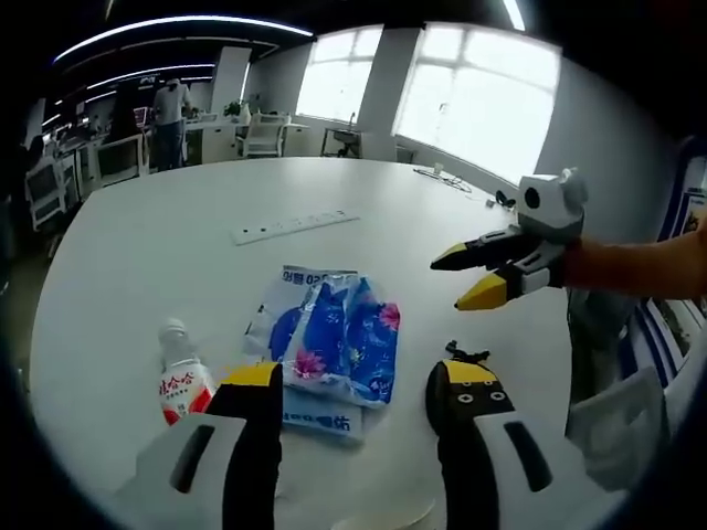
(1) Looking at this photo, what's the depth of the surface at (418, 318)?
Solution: Approx. 30.6 cm
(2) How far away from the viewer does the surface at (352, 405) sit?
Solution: Approx. 17.6 cm
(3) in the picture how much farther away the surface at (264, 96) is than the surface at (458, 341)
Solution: Approx. 397.9 cm
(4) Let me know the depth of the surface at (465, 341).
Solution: Approx. 28.6 cm
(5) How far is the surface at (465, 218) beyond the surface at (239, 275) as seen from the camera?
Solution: Approx. 49.7 cm
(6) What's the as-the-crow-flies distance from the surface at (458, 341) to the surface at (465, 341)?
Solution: Approx. 1.3 cm
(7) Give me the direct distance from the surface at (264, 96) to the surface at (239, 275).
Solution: Approx. 609.1 cm
